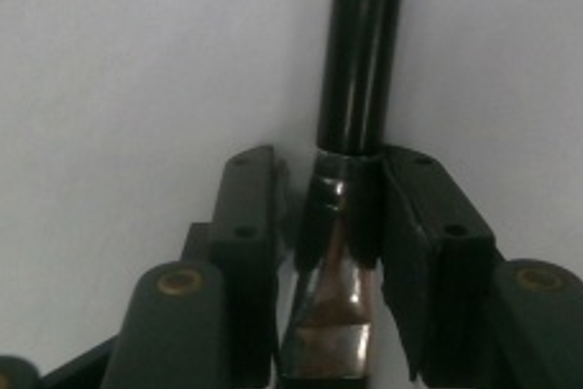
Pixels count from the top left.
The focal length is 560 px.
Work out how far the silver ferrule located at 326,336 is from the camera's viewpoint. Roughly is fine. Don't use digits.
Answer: nine centimetres
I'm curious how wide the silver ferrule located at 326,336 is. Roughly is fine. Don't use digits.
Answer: one centimetre
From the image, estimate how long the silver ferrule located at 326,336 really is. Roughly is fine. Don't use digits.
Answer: four centimetres
